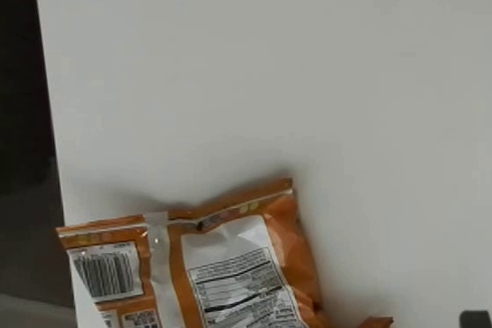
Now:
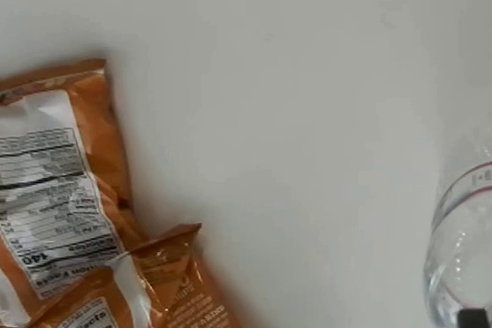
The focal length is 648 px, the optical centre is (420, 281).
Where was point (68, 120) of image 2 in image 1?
[264, 241]
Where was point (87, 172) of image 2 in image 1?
[284, 285]
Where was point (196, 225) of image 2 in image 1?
[387, 320]
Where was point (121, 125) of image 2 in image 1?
[307, 232]
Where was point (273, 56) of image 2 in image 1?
[450, 149]
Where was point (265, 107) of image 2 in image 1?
[445, 198]
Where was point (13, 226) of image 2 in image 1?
out of view
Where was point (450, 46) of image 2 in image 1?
out of view
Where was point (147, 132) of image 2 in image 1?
[332, 235]
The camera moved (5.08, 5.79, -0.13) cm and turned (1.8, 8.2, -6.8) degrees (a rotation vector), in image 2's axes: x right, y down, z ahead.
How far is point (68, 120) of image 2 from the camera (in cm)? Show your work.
Match in image 1: (264, 241)
Lens distortion: small
Corrected for the turn = (264, 241) rotated by (-1.8, -8.2, 6.8) degrees = (167, 235)
Shift in y = 235 - 120 = 115 px
Pixels from centre = 235 - 281 = -46 px
Depth = (focal length * move down - pixels from centre * move ahead) / shift = (648 * 5.79 - (-46) * (-0.13)) / 115 = (3751.92 - 5.98) / 115 = 3745.94 / 115 = 32.6 cm
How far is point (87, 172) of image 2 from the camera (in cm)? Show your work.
Match in image 1: (284, 285)
Lens distortion: small
Corrected for the turn = (284, 285) rotated by (-1.8, -8.2, 6.8) degrees = (183, 283)
Shift in y = 283 - 172 = 111 px
Pixels from centre = 283 - 281 = 2 px
Depth = (focal length * move down - pixels from centre * move ahead) / shift = (648 * 5.79 - 2 * (-0.13)) / 111 = (3751.92 - (-0.26)) / 111 = 3752.18 / 111 = 33.8 cm
